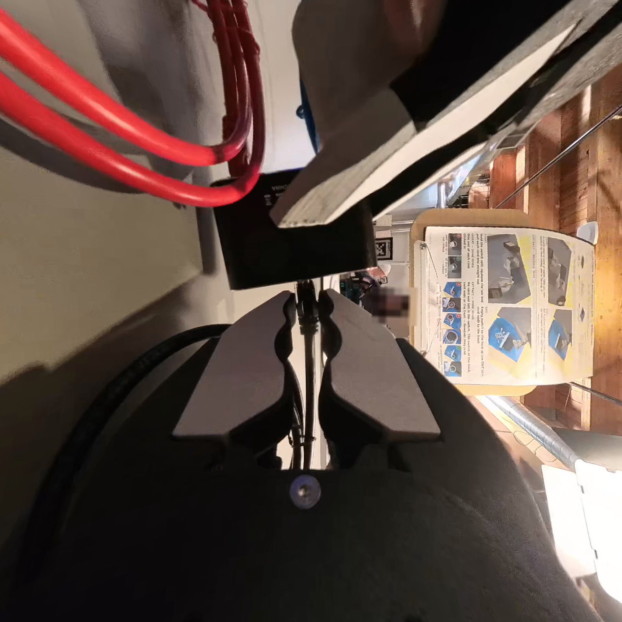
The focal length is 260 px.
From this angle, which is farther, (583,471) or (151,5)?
(583,471)

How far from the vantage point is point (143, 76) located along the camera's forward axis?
3.75 inches

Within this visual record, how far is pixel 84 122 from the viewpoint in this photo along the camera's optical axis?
75 millimetres

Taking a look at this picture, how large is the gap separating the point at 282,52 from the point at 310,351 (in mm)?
268

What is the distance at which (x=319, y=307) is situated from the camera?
0.418 feet

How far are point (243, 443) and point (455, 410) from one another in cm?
5.6

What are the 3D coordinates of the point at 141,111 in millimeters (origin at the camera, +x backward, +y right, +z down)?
(-94, -61, -72)

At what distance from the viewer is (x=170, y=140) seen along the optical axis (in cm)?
7.3

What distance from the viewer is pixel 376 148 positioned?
0.076 metres

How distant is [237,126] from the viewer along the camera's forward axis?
111mm

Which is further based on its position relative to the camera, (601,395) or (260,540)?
(601,395)

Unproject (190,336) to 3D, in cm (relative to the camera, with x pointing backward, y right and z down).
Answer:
(-10.4, -4.8, 1.0)

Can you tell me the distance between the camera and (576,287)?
0.522 m

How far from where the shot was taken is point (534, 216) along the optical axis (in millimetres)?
3792

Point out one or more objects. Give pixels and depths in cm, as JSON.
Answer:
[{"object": "white box", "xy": [589, 504], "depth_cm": 48.8}, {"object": "switch", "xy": [269, 256], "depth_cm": 12.2}, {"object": "instruction sheet", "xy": [488, 303], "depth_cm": 46.9}]

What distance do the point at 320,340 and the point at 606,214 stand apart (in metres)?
3.820

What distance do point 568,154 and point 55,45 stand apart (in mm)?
5377

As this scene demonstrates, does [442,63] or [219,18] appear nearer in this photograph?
[442,63]
